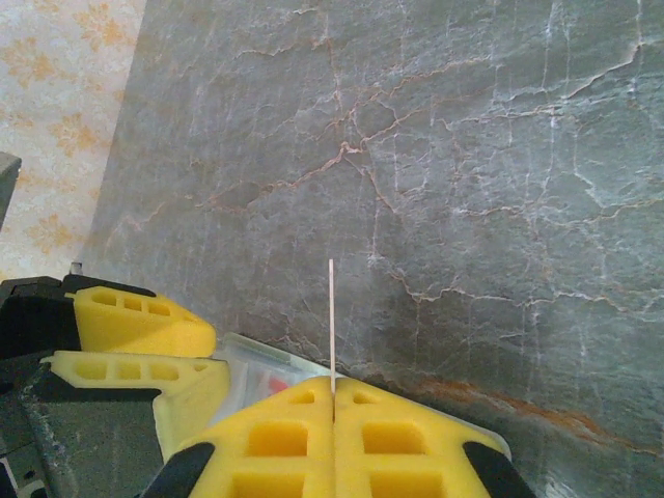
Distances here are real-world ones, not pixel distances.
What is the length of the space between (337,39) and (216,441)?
0.606 ft

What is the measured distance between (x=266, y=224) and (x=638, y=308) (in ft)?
0.545

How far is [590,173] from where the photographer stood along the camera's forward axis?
105mm

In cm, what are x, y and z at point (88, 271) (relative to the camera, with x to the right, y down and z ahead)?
(-31.2, 3.2, 50.7)

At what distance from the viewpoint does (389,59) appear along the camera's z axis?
0.166m

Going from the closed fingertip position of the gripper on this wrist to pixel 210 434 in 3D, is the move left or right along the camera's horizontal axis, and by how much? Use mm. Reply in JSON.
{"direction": "left", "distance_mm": 21}

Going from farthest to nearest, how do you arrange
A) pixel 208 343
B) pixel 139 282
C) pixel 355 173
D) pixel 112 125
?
1. pixel 112 125
2. pixel 139 282
3. pixel 208 343
4. pixel 355 173

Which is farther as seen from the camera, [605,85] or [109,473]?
[109,473]

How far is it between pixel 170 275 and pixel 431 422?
27.6 centimetres

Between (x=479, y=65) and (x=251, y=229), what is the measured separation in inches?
5.62

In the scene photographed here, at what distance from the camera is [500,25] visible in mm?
131

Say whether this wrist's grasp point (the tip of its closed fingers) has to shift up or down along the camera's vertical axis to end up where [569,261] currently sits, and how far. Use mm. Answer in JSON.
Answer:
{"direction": "up", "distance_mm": 31}

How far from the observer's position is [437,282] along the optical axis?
0.135m

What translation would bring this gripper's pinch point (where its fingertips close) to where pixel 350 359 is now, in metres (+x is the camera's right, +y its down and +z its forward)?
(0.005, 0.009, 0.066)

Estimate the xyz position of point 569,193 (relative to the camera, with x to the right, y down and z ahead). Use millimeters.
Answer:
(63, -14, 109)

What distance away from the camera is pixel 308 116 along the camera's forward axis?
203 millimetres

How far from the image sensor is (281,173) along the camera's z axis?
8.38 inches

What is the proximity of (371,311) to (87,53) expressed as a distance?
0.564 m

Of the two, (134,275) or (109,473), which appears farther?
(134,275)

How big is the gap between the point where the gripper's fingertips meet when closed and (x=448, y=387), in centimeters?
4.9

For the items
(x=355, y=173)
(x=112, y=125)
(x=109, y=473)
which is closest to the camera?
(x=109, y=473)

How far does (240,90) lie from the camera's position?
26.4 centimetres

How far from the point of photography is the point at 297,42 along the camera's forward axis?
221mm

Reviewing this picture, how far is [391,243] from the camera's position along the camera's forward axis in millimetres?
152

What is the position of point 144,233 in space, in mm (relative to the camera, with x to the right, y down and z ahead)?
(-173, -11, 364)

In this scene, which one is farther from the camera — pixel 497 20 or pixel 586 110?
pixel 497 20

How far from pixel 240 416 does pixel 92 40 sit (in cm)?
60.9
